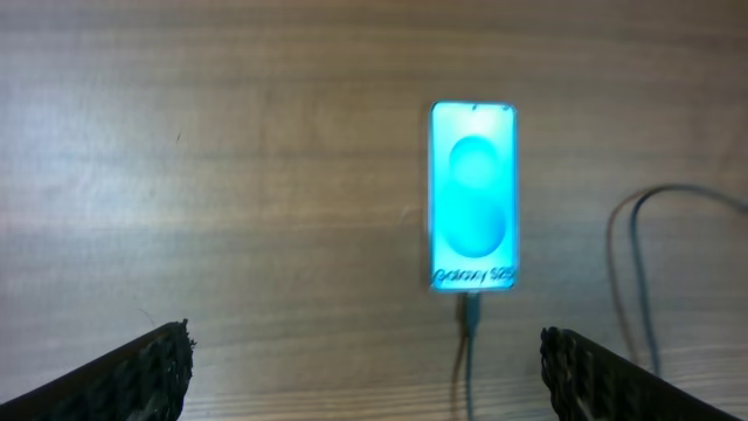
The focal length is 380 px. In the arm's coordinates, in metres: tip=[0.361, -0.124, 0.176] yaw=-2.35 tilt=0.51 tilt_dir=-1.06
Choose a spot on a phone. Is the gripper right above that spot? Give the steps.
Phone: at (473, 218)
Going straight down, the gripper lands at: (333, 265)
Gap right in the picture ≈ 0.106 m
Gap up in the picture ≈ 0.038 m
Picture right, in the arm's axes = (cos(yaw), sin(yaw)) = (cos(-2.35), sin(-2.35)) = (-0.703, -0.711)
Picture up, in the arm's axes = (-sin(yaw), cos(yaw)) = (0.711, -0.703)
Move = gap right * picture right + gap up * picture up = 0.106 * (-0.703, -0.711) + 0.038 * (0.711, -0.703) = (-0.047, -0.102) m
Target = tip + move = (0.361, -0.124) + (-0.047, -0.102) = (0.314, -0.226) m
Length of the move = sqrt((-0.047)^2 + (-0.102)^2) = 0.112 m
Lined up (within 0.02 m)? 0.112 >= 0.02, so no
